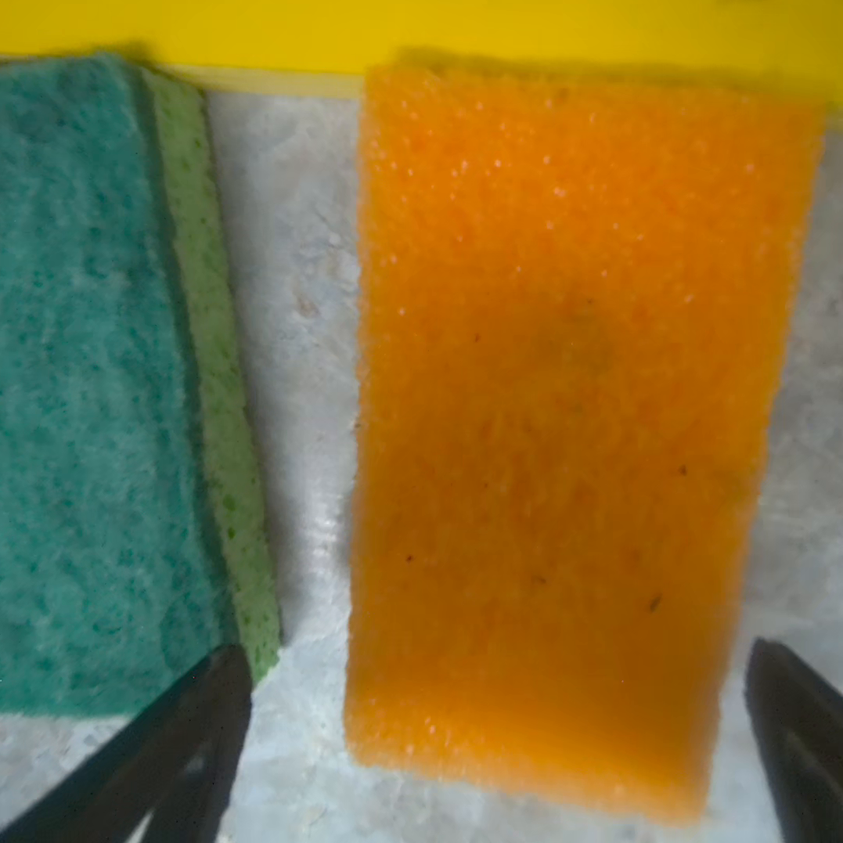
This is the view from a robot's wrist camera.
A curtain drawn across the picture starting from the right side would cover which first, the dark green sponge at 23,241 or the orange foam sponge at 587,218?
the orange foam sponge

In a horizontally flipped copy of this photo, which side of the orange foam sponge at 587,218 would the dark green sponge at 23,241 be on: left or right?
right

